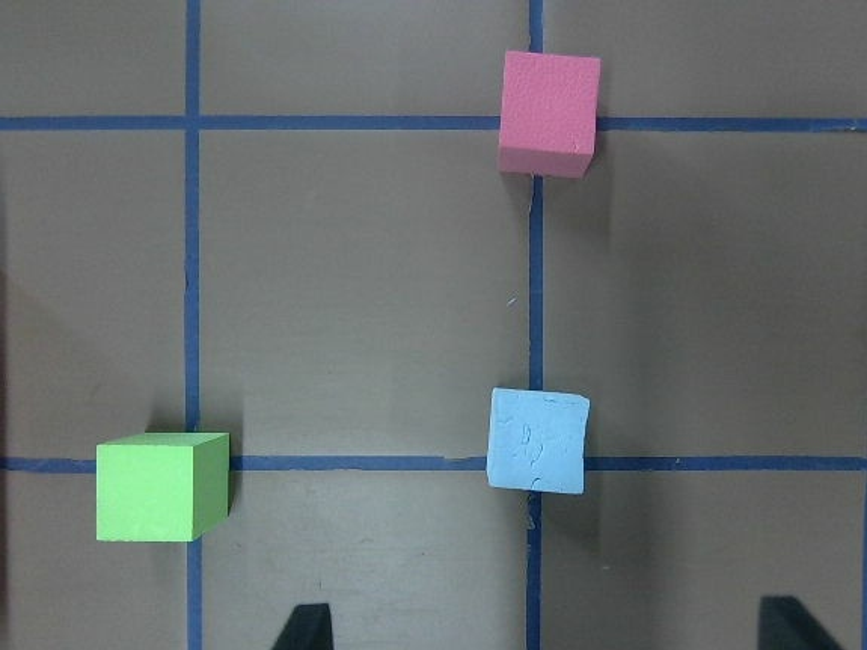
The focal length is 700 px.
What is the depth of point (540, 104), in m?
0.428
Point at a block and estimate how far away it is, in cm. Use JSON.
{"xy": [548, 119], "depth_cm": 42.9}
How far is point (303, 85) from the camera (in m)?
0.488
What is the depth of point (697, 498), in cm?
49.5
